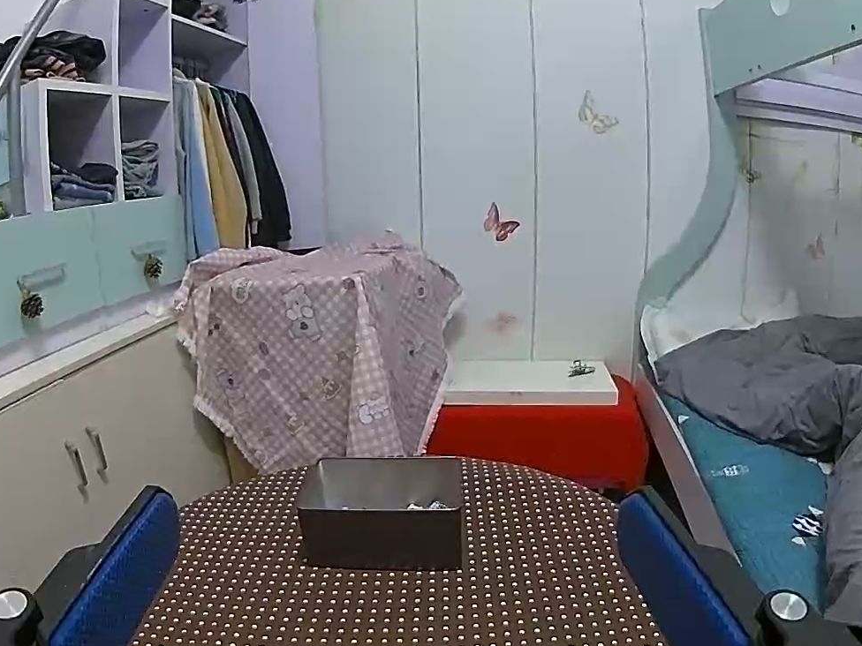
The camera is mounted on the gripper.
Does the dark grey jewelry box at (383, 515) measure wider than 0.23 m across? Yes or no?
no
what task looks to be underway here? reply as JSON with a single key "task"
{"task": "unclear, possibly reaching for something in the open container on the table"}
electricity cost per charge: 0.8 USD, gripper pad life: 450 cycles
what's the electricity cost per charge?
0.8 USD per charge
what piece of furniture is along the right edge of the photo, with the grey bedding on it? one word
Bed
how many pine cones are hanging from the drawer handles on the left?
There are two pine cones hanging there.
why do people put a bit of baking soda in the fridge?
It helps absorb and neutralise bad smells.
